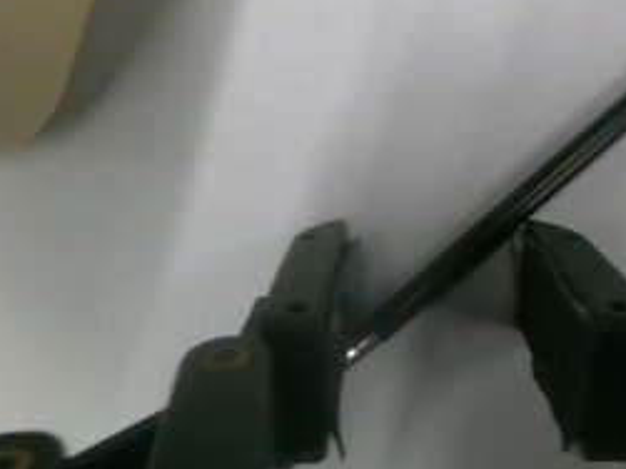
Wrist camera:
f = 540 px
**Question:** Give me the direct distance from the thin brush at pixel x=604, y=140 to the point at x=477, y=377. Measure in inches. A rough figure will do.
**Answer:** 2 inches

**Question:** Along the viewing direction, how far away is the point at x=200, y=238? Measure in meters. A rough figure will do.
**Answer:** 0.11 meters

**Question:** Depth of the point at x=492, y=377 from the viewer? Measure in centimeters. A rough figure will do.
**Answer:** 11 centimeters

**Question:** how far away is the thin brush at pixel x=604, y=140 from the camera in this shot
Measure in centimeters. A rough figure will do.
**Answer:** 10 centimeters

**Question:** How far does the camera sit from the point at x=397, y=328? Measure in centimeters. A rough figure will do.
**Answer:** 11 centimeters

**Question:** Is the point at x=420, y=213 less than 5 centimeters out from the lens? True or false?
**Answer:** false

